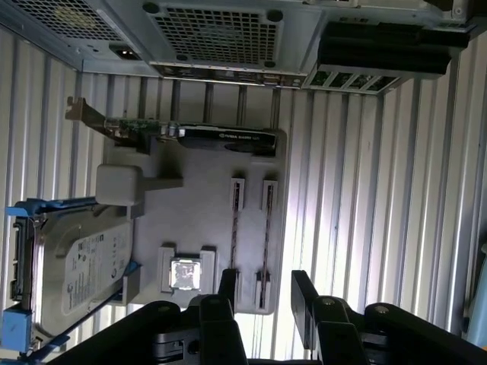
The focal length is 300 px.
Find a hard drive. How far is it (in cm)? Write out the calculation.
Pixel: (73, 251)
Edge pixels: (69, 207), (73, 326)
Apparent size = √((73 − 69)² + (326 − 207)²) = 119 px
Actual size ≈ 10.0 cm
Distance = focal length × actual size / apparent size = 300 × 10.0 / 119 = 25.2 cm
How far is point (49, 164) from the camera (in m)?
0.361
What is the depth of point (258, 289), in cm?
32.7
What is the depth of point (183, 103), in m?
0.351
